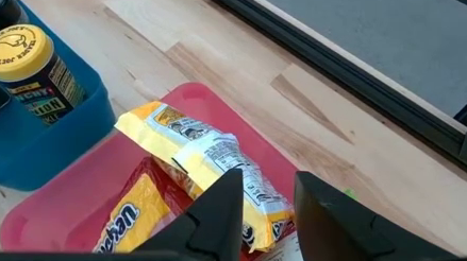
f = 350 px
(1) If you average the pixel positions of the yellow snack packet at pixel (181, 140) and the yellow-lidded jar at pixel (22, 64), is the result to the left or right of the yellow snack packet at pixel (181, 140)?
Solution: left
(2) If I stand where the camera is, which way do I move my hand to go from the yellow-lidded jar at pixel (22, 64) to the yellow snack packet at pixel (181, 140), right or left?
Solution: right
